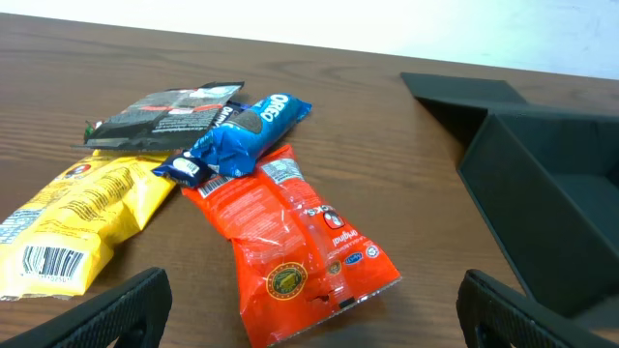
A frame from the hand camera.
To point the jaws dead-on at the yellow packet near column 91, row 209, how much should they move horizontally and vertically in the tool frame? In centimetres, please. 15.2 centimetres to the left, then 4.4 centimetres down
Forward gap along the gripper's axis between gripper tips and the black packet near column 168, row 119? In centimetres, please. about 21.8 centimetres
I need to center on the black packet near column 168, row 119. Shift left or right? left
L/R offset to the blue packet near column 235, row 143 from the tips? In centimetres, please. 6.1 centimetres to the left
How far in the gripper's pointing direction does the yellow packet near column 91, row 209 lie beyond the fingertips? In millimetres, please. about 112 millimetres
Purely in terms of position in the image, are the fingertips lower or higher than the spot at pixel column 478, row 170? lower
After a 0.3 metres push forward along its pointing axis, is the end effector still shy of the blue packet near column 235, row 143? no
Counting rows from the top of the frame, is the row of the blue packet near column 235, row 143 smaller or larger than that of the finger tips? smaller
